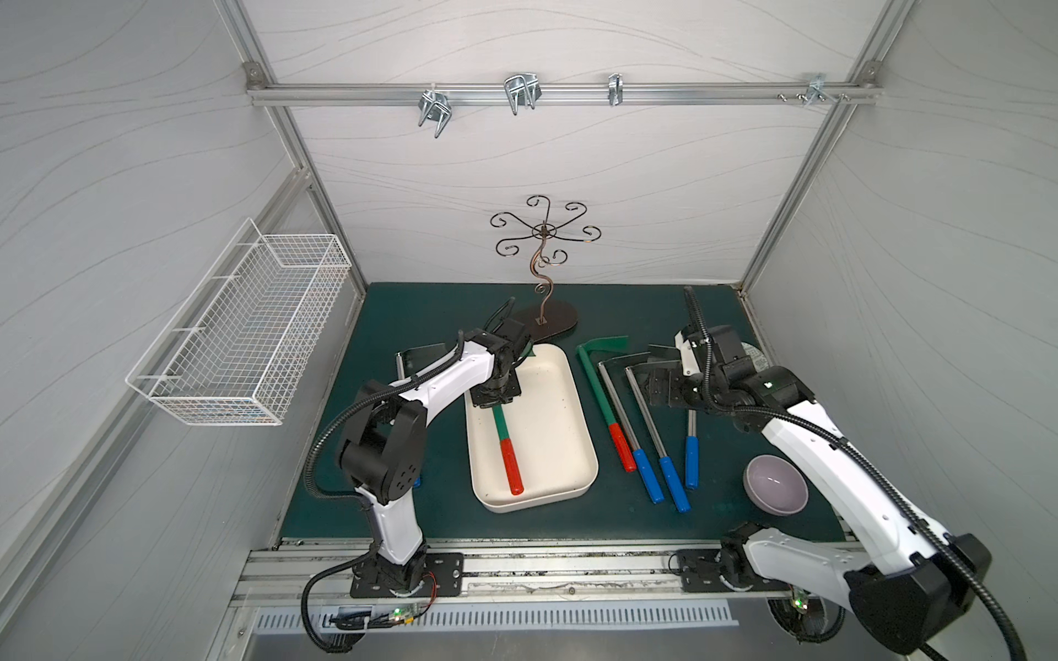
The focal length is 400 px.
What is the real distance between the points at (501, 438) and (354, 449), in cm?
38.6
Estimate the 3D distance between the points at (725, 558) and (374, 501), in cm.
57.5
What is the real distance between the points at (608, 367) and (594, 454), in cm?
26.8
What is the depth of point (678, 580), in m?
0.752
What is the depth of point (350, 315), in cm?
120.8
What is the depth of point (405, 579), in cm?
65.2
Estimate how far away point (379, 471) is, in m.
0.485
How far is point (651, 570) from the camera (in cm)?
76.9
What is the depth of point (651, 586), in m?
0.744
